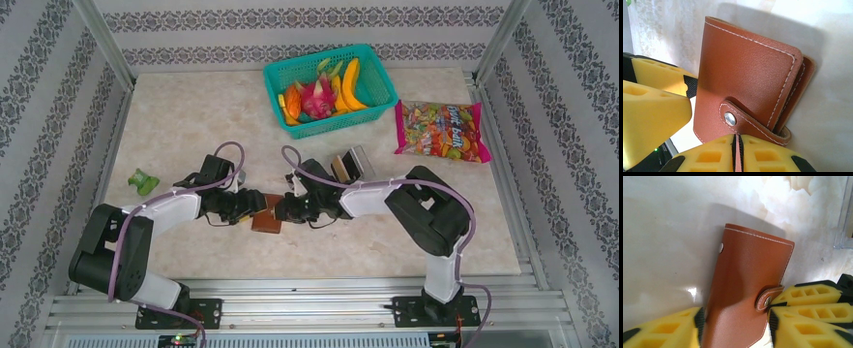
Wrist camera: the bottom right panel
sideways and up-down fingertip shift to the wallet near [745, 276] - 0.01 meters right; 0.02 meters up.
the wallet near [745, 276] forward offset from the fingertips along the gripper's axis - 0.01 meters.
